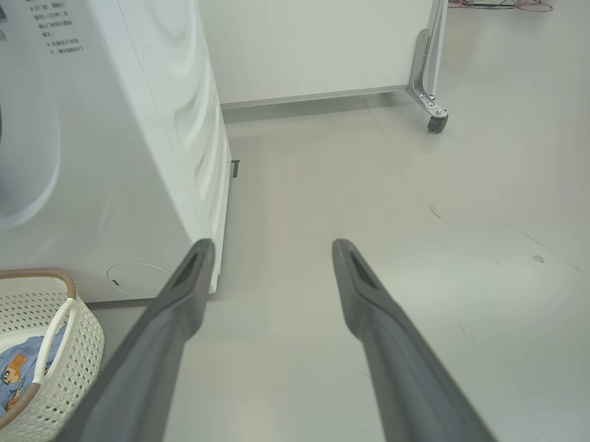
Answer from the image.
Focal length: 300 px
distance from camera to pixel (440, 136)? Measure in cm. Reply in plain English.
Pixel (440, 136) lies at roughly 89.7 cm from the camera.

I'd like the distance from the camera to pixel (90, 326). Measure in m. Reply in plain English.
The depth of pixel (90, 326) is 0.422 m.

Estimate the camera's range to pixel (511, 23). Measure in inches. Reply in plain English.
The distance from the camera to pixel (511, 23) is 64.9 in.

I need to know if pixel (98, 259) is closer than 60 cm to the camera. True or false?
True.

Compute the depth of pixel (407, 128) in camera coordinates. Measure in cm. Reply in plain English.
The estimated depth of pixel (407, 128) from the camera is 93.1 cm.

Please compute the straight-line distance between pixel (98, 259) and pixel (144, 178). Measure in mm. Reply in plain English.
In the real scene, pixel (98, 259) and pixel (144, 178) are separated by 185 mm, point to point.

